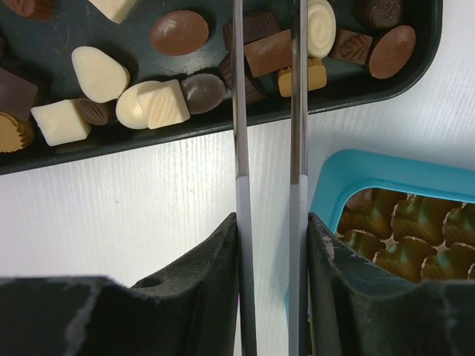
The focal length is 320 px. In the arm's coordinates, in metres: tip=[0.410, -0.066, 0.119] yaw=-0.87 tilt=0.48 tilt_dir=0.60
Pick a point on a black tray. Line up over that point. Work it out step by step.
Black tray: at (41, 42)
Spot straight below the gripper: (266, 149)
Gap right in the picture ~ -0.144 m
Gap up in the picture ~ 0.078 m
Picture right, in the arm's axes = (cos(yaw), sin(yaw)) = (cos(-0.87), sin(-0.87)) = (0.645, -0.764)
Picture up, in the arm's axes = (-sin(yaw), cos(yaw)) = (0.764, 0.645)
Move = gap right * picture right + gap up * picture up = -0.144 * (0.645, -0.764) + 0.078 * (0.764, 0.645) = (-0.033, 0.160) m
Target = tip + move = (0.410, -0.066) + (-0.033, 0.160) = (0.377, 0.094) m
Length of the move = sqrt((-0.033)**2 + 0.160**2) = 0.163 m
Lined up before the move (within 0.02 m)? 0.163 >= 0.02, so no
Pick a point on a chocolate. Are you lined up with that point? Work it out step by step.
Chocolate: at (179, 33)
Spot straight below the gripper: (266, 149)
Gap right in the picture ~ -0.052 m
Gap up in the picture ~ 0.082 m
Picture right, in the arm's axes = (cos(yaw), sin(yaw)) = (cos(-0.87), sin(-0.87)) = (0.645, -0.764)
Picture up, in the arm's axes = (-sin(yaw), cos(yaw)) = (0.764, 0.645)
Move = gap right * picture right + gap up * picture up = -0.052 * (0.645, -0.764) + 0.082 * (0.764, 0.645) = (0.029, 0.093) m
Target = tip + move = (0.410, -0.066) + (0.029, 0.093) = (0.439, 0.027) m
Length of the move = sqrt(0.029**2 + 0.093**2) = 0.097 m
Lined up (within 0.02 m)? 0.097 >= 0.02, so no
